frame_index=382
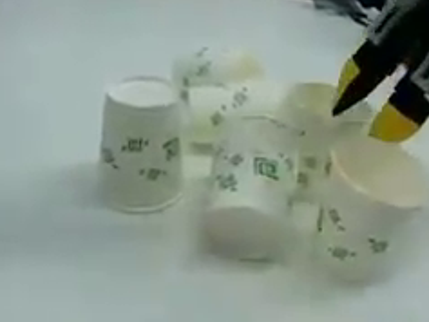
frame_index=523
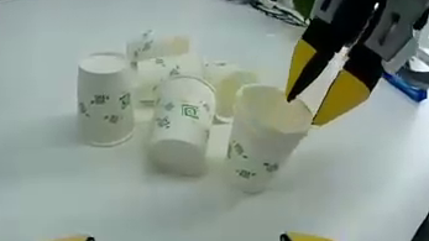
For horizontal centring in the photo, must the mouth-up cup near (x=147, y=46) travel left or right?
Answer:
right
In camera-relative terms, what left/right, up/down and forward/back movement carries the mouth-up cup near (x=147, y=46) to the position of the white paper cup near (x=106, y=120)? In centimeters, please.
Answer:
left: 2.2 cm; down: 11.5 cm; back: 13.4 cm
